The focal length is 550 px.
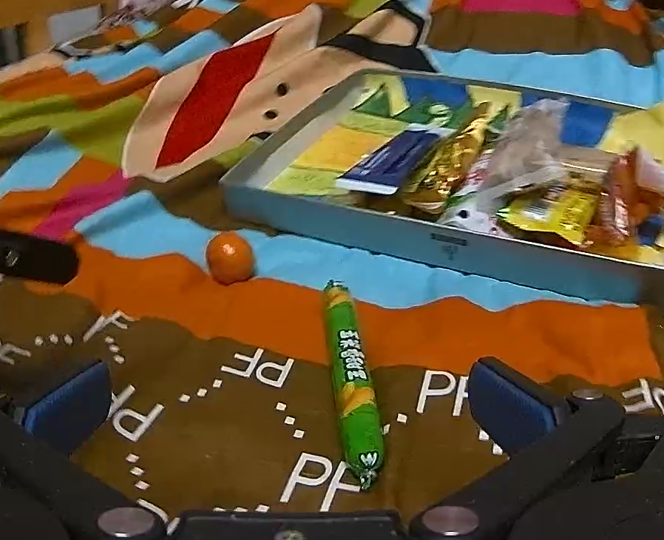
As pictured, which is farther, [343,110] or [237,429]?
[343,110]

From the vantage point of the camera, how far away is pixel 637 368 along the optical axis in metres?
0.228

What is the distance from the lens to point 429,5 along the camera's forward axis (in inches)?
23.52

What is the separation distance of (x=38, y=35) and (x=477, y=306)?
2.472 feet

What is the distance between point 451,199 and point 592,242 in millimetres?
103

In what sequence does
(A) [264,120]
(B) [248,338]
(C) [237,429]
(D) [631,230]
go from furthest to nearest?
(A) [264,120] → (D) [631,230] → (B) [248,338] → (C) [237,429]

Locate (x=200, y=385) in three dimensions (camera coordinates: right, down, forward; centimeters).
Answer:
(-6.4, 5.7, 26.1)

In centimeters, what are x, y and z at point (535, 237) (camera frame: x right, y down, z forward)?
(12.7, -1.9, 32.8)

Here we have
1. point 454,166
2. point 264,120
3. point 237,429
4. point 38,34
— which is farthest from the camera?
point 38,34

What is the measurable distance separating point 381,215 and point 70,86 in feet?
1.276

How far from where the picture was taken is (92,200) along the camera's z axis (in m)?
0.391

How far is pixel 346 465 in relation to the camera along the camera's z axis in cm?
22.0

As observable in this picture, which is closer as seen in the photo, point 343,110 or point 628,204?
point 628,204

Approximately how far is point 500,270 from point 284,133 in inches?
9.43

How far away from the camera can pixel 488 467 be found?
20.8cm

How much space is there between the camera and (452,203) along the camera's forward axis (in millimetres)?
371

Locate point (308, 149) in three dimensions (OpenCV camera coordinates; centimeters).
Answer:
(-2.1, -11.0, 49.9)

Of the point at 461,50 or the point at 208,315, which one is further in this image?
the point at 461,50

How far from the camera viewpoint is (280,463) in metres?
0.223

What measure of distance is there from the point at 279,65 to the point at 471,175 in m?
0.289

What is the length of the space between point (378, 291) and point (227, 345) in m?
0.103

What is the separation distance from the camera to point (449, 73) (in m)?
0.555

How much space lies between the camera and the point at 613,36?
0.516m
